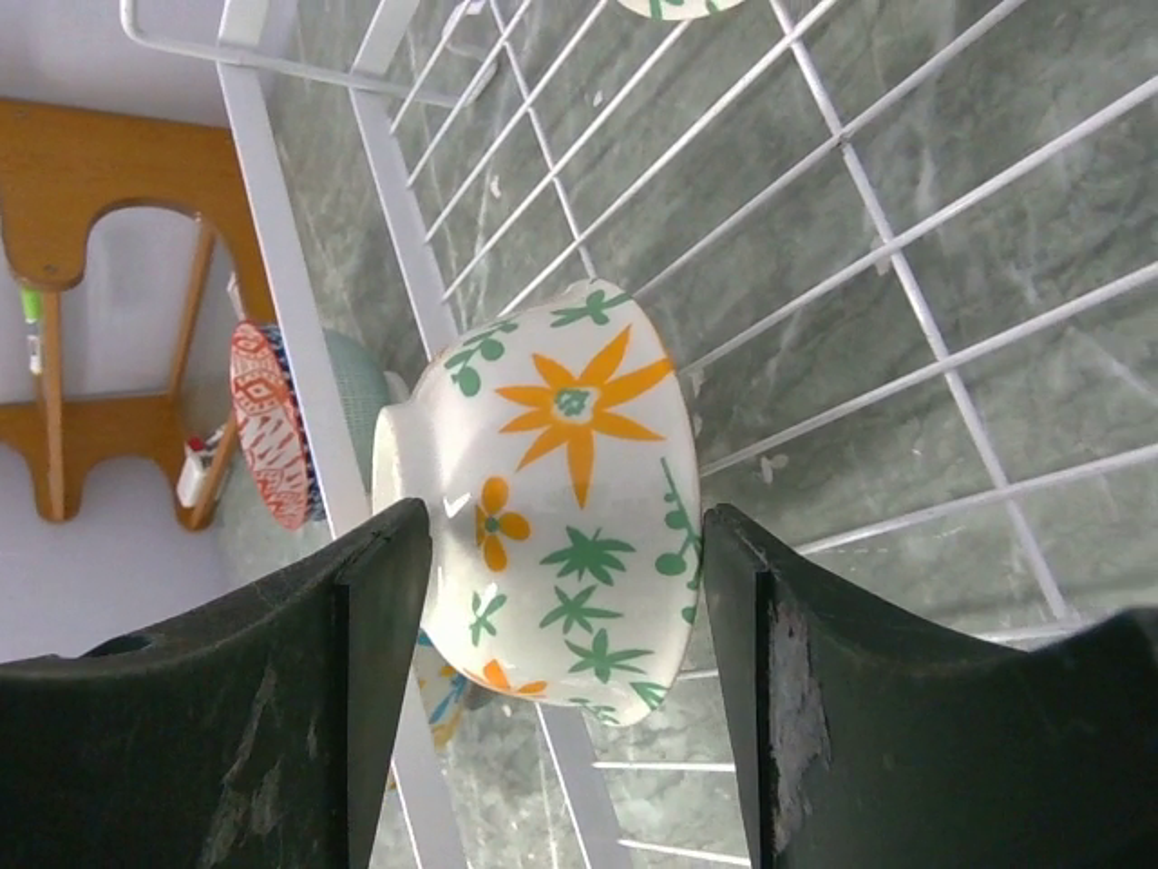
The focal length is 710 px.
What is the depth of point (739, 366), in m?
0.233
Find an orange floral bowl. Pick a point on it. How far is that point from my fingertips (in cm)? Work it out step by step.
Where the fingertips would meet: pixel (577, 510), depth ~ 14.9 cm
Orange floral bowl: pixel (540, 439), depth ~ 14.4 cm
Forward = object depth - fingertip depth = 14.4 - 14.9 = -0.5 cm
Right of the fingertips ~ -0.8 cm
Down from the fingertips ~ -1.5 cm
Distance = sqrt(forward**2 + right**2 + down**2) = sqrt((-0.5)**2 + (-0.8)**2 + (-1.5)**2) = 1.8 cm
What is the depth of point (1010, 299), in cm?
16.8
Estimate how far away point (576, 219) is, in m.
0.287
